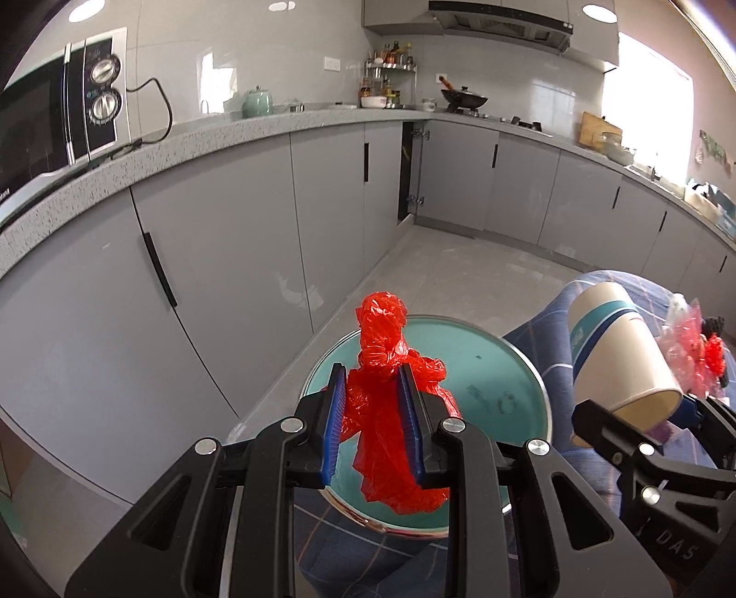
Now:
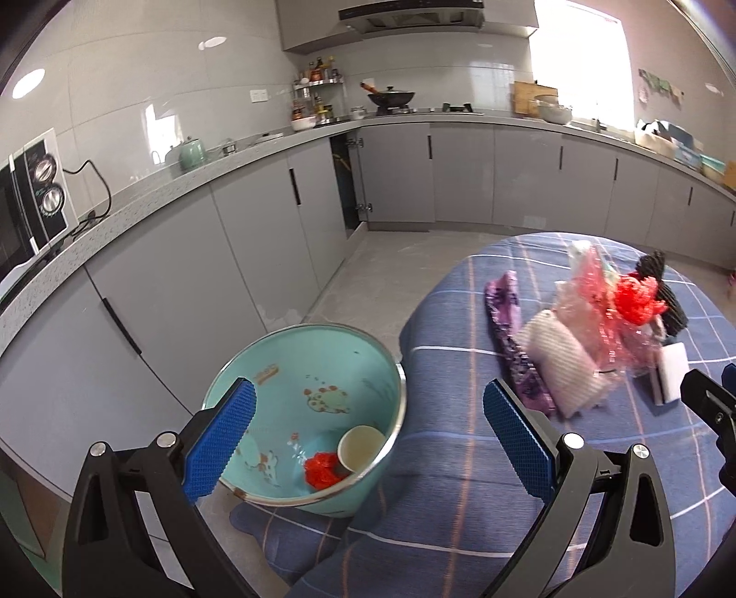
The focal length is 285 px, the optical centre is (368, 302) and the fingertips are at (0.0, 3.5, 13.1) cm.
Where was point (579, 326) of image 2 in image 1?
[677, 368]
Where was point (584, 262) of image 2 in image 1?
[682, 314]
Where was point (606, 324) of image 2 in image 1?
[698, 370]
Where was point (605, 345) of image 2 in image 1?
[696, 388]
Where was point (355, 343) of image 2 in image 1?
[484, 347]
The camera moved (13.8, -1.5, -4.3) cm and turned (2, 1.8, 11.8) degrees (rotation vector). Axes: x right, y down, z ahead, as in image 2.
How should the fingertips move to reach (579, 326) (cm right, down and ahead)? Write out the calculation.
In image 1: (677, 368)
Lens distortion: too large to triangulate
Depth by eye ≈ 19.8 cm
Right of the camera ≈ 18.5 cm
Down from the camera ≈ 2.1 cm
Offset = (right, down, depth) - fingertips = (18.5, 2.1, 19.8) - (0.0, 3.5, 13.1) = (18.5, -1.4, 6.7) cm
Between the fingers? no
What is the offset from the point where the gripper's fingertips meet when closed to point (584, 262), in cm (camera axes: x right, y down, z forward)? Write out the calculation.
In image 1: (682, 314)
Lens distortion: too large to triangulate
Depth by eye ≈ 21.0 cm
Right of the camera ≈ 20.4 cm
Down from the camera ≈ -3.8 cm
Offset = (right, down, depth) - fingertips = (20.4, -3.8, 21.0) - (0.0, 3.5, 13.1) = (20.4, -7.3, 7.9) cm
Between the fingers? no
